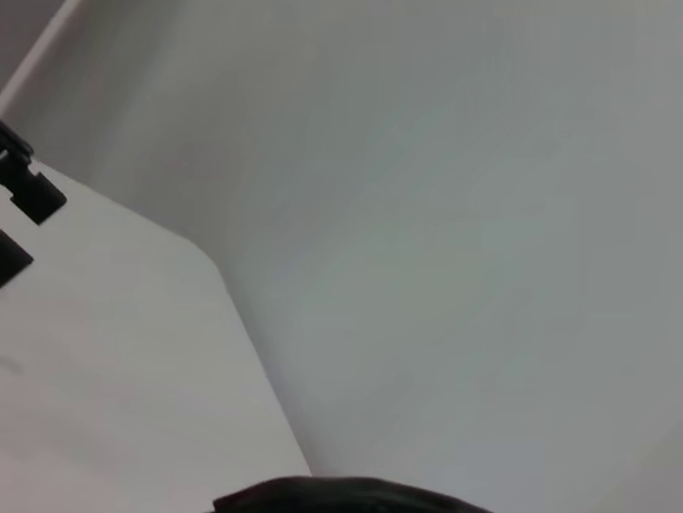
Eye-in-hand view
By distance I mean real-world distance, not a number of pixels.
Straight-line distance, point column 86, row 156 to point column 333, row 402? -> about 661 mm
Checking: how far is point column 333, row 402 from my camera right now? -> about 610 mm
Of point column 144, row 100 and point column 572, row 125, which one is farther from the camera? -> point column 144, row 100
Which is at less depth: point column 246, row 187 or point column 453, row 66? -> point column 453, row 66
